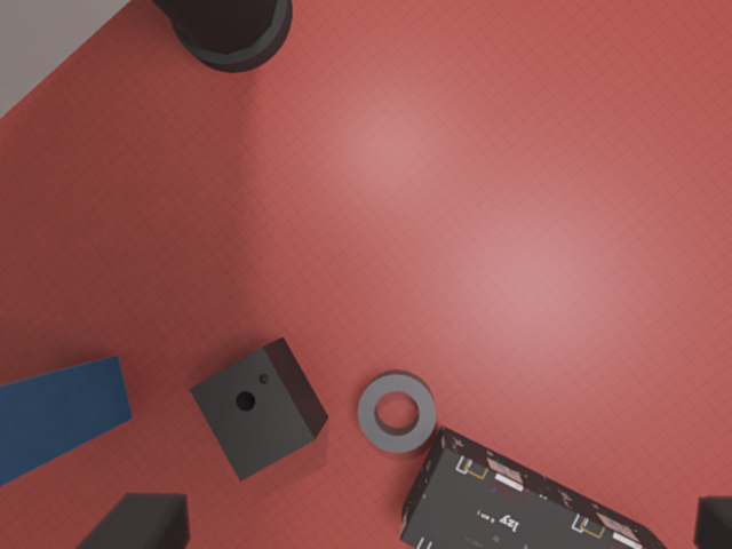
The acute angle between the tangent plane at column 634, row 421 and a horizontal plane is 0°.
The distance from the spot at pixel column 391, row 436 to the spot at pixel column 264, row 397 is 9.4 cm.
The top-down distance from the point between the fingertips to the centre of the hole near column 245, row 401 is 12.4 cm.
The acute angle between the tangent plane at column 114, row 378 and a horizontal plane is 90°.
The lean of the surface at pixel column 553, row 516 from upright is 90°.
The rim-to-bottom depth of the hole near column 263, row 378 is 0.6 cm.
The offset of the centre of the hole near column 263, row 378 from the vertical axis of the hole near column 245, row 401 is 2.0 cm.
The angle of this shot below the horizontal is 84°.
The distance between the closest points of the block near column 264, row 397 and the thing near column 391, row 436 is 2.5 cm.
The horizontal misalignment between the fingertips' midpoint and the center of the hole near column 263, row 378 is 10.8 cm.
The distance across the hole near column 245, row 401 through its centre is 1.3 cm.
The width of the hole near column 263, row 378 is 0.7 cm.
